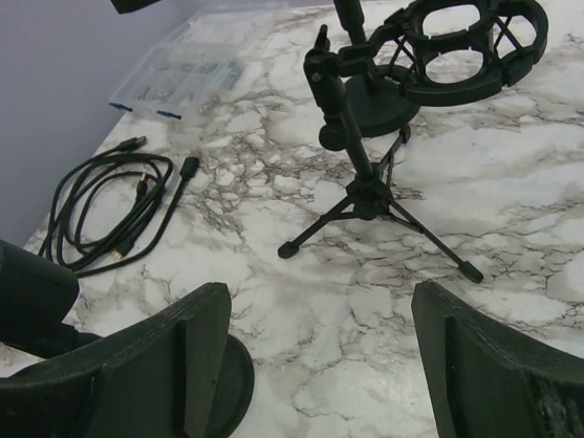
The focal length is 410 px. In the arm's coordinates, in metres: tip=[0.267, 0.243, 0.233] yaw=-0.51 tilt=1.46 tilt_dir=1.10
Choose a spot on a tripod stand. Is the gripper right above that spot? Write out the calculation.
Tripod stand: at (367, 190)
Where the gripper would land: (423, 408)
Offset right in the image ≈ -0.016 m
Offset up in the image ≈ 0.168 m
Image right, in the arm's axes = (cos(yaw), sin(yaw)) = (cos(-0.51), sin(-0.51)) = (0.873, -0.488)
Image up, in the arm's axes = (-sin(yaw), cos(yaw)) = (0.488, 0.873)
Move = offset right × image right + offset up × image up = -0.016 × (0.873, -0.488) + 0.168 × (0.488, 0.873) = (0.068, 0.154) m
Goal = tip + move = (0.267, 0.243) + (0.068, 0.154) = (0.335, 0.397) m
Length of the move = √(0.068² + 0.154²) = 0.168 m
Lined up (within 0.02 m)? 0.168 ≥ 0.02, so no
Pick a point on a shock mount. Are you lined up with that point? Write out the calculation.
Shock mount: at (472, 38)
Where the gripper would land: (423, 408)
Offset right in the image ≈ 0.079 m
Offset up in the image ≈ 0.151 m
Image right, in the arm's axes = (cos(yaw), sin(yaw)) = (cos(-0.51), sin(-0.51)) = (0.873, -0.488)
Image up, in the arm's axes = (-sin(yaw), cos(yaw)) = (0.488, 0.873)
Move = offset right × image right + offset up × image up = 0.079 × (0.873, -0.488) + 0.151 × (0.488, 0.873) = (0.143, 0.093) m
Goal = tip + move = (0.267, 0.243) + (0.143, 0.093) = (0.410, 0.336) m
Length of the move = √(0.143² + 0.093²) = 0.171 m
Lined up (within 0.02 m)? 0.171 ≥ 0.02, so no
